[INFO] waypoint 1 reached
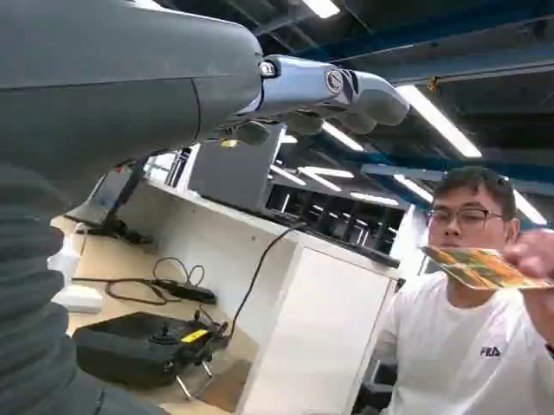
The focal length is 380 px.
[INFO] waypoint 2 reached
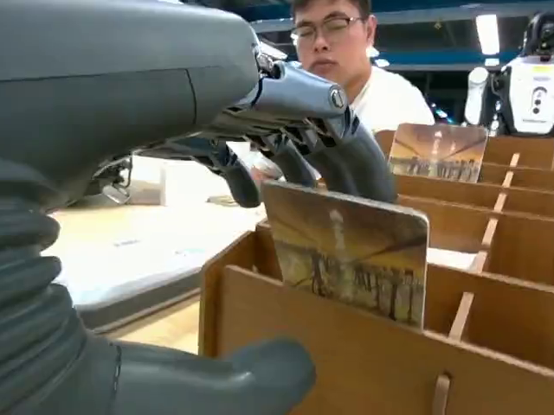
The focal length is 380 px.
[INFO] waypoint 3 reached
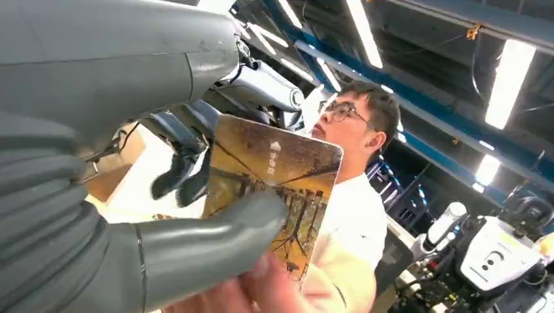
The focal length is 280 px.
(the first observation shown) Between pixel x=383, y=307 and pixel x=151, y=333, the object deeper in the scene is pixel x=383, y=307.
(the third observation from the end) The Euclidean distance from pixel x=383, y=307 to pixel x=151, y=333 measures 335 mm.
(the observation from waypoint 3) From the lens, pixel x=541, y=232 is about 1509 mm away.
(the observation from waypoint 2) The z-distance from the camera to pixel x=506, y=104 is 1765 mm.
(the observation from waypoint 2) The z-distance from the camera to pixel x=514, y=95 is 1736 mm.
